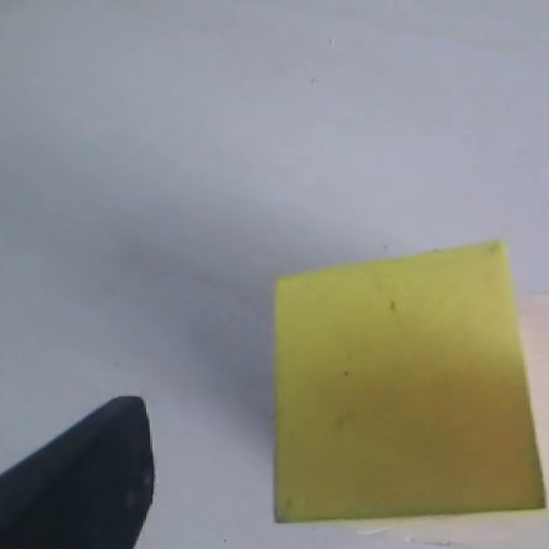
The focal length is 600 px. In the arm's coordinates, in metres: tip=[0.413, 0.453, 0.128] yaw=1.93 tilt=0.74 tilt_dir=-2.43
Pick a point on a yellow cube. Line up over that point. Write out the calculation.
Yellow cube: at (405, 420)
Where the gripper would land: (386, 444)
Error right in the image ≈ 0.005 m
Error up in the image ≈ 0.005 m
Image right, in the arm's axes = (cos(yaw), sin(yaw)) = (cos(1.93), sin(1.93)) = (-0.352, 0.936)
Image up, in the arm's axes = (-sin(yaw), cos(yaw)) = (-0.936, -0.352)
Move = error right · image right + error up · image up = 0.005 · (-0.352, 0.936) + 0.005 · (-0.936, -0.352) = (-0.006, 0.003) m
Goal = tip + move = (0.413, 0.453) + (-0.006, 0.003) = (0.407, 0.456) m
Distance to move = √((-0.006)² + 0.003²) = 0.007 m
Lined up before the move (within 0.02 m)? 0.007 < 0.02, so yes
